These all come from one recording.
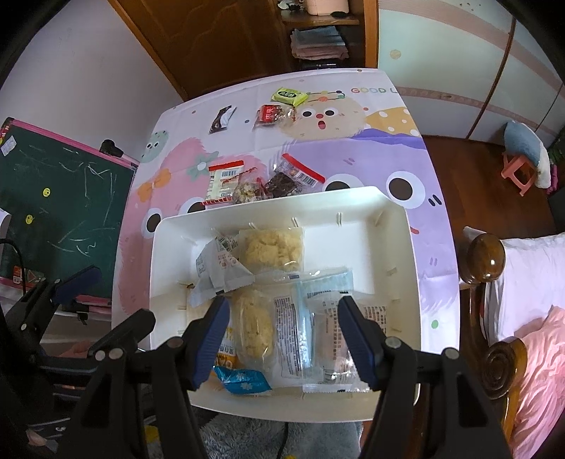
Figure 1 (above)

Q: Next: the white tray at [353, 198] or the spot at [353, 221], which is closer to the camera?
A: The white tray at [353, 198].
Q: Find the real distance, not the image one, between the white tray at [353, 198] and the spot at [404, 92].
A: 997mm.
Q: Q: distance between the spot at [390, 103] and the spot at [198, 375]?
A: 514mm.
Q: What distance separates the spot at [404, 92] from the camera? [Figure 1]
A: 741mm.
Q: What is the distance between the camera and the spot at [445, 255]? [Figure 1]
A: 251mm.
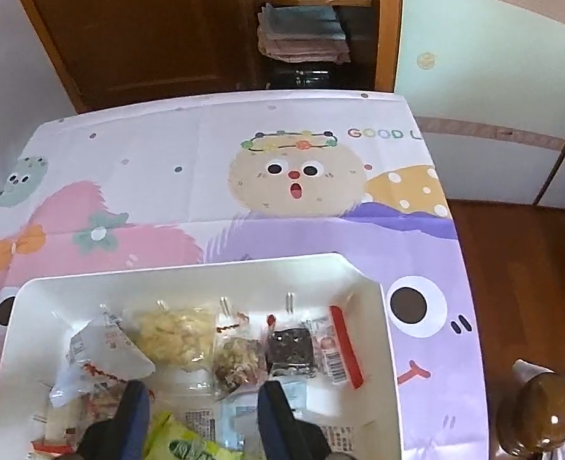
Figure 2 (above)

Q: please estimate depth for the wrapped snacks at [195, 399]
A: 280mm.
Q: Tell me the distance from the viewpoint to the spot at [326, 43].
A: 1134mm.
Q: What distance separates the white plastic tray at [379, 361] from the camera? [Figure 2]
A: 269mm.
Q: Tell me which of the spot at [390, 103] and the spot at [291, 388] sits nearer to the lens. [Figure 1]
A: The spot at [291, 388].
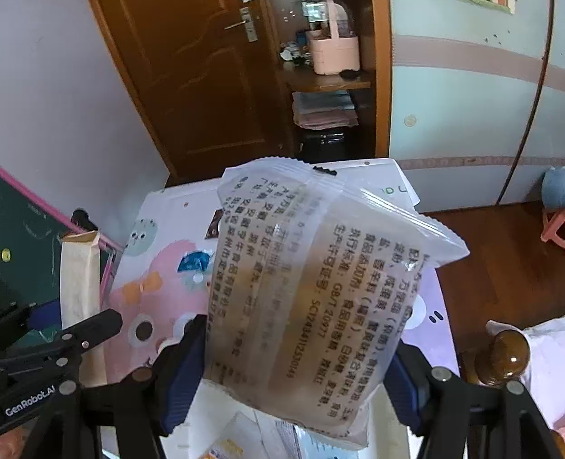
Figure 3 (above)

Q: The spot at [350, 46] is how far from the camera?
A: 835mm.
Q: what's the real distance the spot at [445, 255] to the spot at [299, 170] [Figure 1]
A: 269mm.
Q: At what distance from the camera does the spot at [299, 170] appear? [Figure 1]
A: 341mm.
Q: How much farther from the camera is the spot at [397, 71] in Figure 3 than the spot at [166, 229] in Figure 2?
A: 332mm.
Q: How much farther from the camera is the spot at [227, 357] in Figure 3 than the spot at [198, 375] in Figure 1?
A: 30mm.
